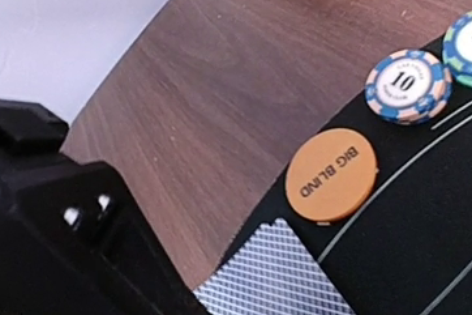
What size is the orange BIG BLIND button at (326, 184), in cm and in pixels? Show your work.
Real span ≈ 5.0 cm
Opposite edges: (309, 220), (354, 129)
Span in pixels = √((354 - 309)² + (220 - 129)²) = 102 px
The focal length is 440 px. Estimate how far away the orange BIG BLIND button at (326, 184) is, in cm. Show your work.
Distance = focal length × real span / span in pixels = 440 × 5.0 / 102 = 21.6 cm
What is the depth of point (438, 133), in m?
0.184
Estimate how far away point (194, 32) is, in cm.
36.0
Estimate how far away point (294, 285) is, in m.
0.201
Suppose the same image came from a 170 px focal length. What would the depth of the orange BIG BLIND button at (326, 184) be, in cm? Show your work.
Distance = focal length × real span / span in pixels = 170 × 5.0 / 102 = 8.3 cm
